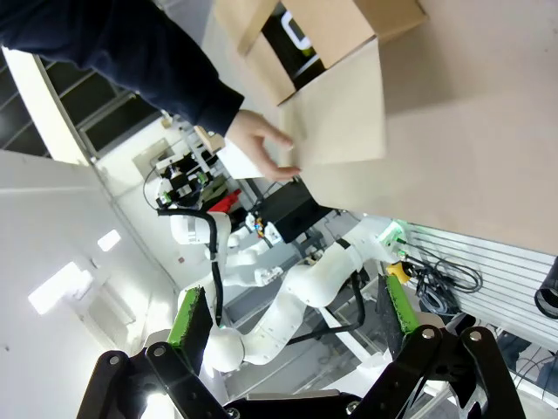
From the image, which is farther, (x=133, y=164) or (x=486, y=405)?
(x=133, y=164)

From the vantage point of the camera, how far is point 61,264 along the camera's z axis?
2006mm

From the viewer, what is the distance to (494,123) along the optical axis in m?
0.310

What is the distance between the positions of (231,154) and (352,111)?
149.3 cm

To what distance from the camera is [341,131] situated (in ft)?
1.386

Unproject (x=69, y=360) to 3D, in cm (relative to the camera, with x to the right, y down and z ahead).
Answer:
(-133.2, 90.4, 149.7)

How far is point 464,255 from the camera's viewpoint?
2.365 ft

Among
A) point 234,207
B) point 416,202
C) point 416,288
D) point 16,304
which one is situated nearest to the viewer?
point 416,202

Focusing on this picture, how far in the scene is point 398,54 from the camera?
0.381 metres

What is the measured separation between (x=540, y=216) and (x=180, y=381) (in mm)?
431

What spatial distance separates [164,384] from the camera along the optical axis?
76mm

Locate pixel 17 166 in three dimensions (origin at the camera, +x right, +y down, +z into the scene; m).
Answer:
(-2.201, -0.407, 1.933)

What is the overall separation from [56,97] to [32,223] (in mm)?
2135

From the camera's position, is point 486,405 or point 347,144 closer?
point 486,405

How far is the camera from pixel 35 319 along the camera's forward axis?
1410mm

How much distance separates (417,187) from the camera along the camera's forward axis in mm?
529

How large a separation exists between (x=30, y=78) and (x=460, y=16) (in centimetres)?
439.8

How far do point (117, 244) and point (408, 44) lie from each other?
11.761ft

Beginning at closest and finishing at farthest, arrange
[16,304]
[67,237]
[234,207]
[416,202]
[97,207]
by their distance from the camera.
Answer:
[416,202] → [16,304] → [67,237] → [97,207] → [234,207]

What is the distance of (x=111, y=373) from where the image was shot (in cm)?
7.8

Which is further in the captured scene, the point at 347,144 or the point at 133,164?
the point at 133,164

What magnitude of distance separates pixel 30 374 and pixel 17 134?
3.245 metres

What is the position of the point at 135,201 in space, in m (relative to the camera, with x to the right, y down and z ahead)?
(-1.966, -0.189, 3.894)
